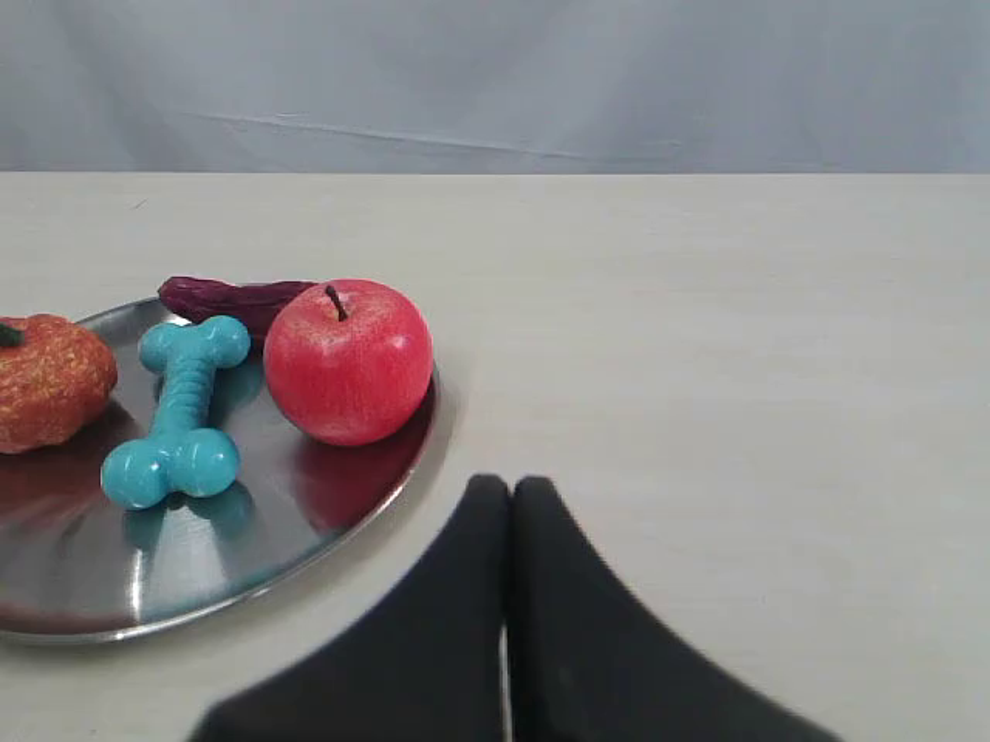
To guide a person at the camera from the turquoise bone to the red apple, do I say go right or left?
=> right
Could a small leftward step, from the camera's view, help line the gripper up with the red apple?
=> yes
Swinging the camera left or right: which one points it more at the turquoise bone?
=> left
